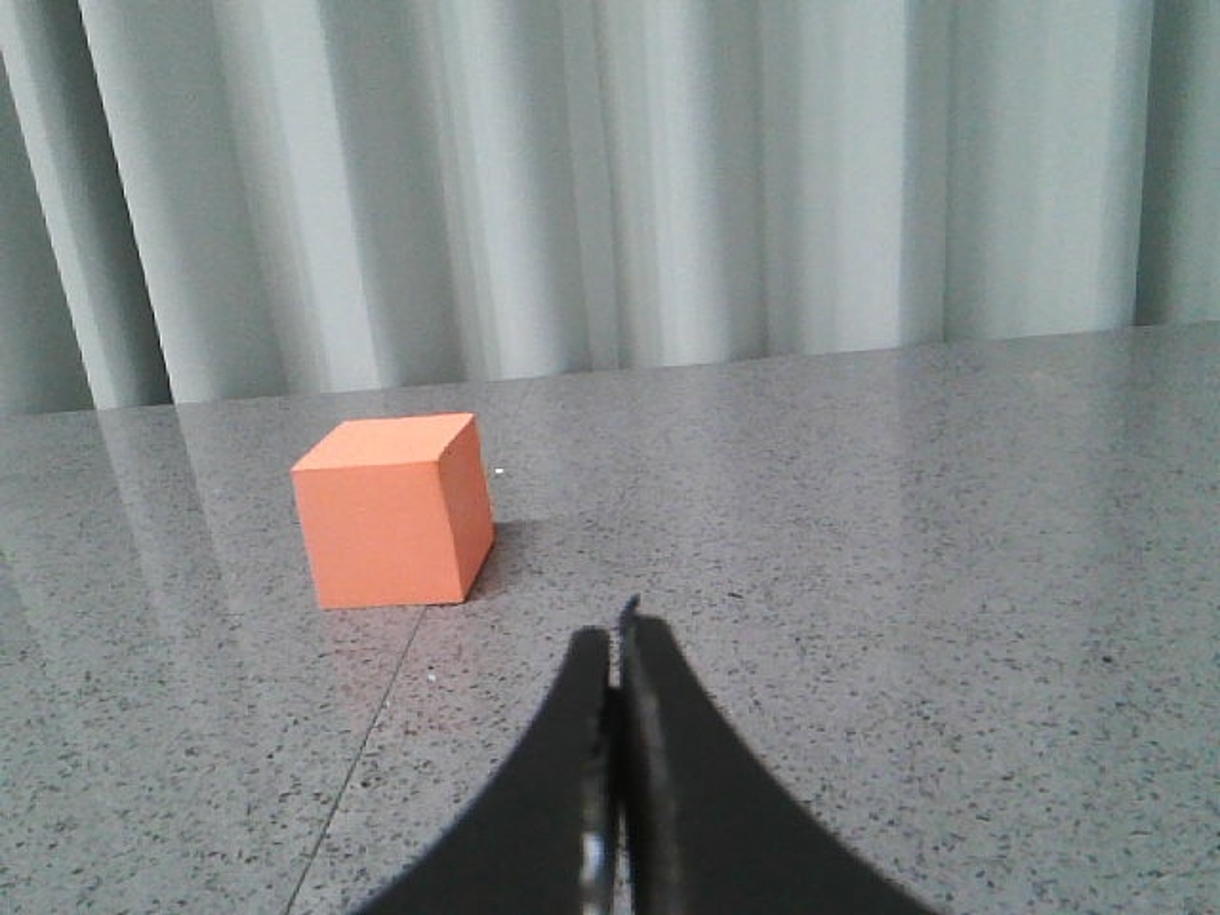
Q: Is the orange cube's width under 6.4 centimetres? Format: JSON
A: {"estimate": false}
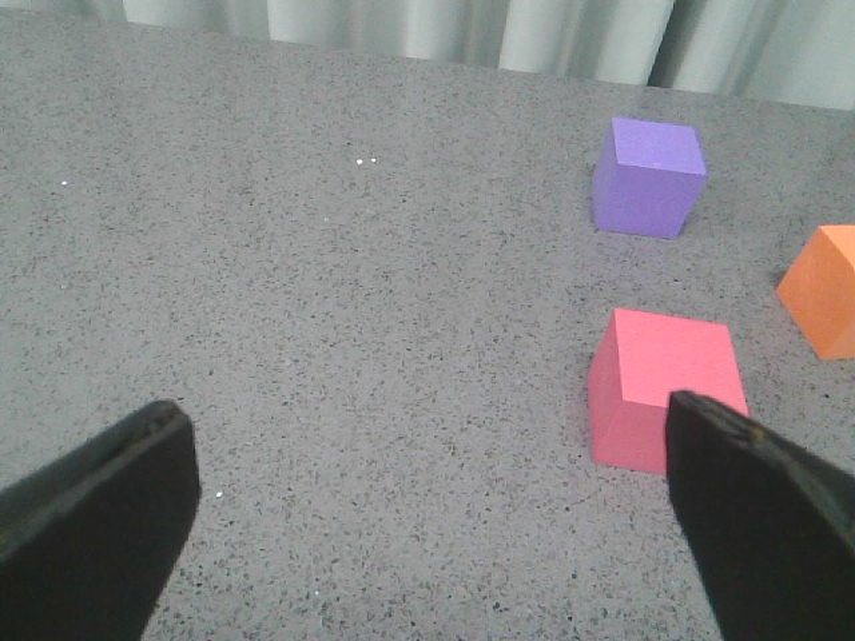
Q: Is the purple cube at pixel (651, 170)'s width under 3 centimetres? Format: JSON
A: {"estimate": false}
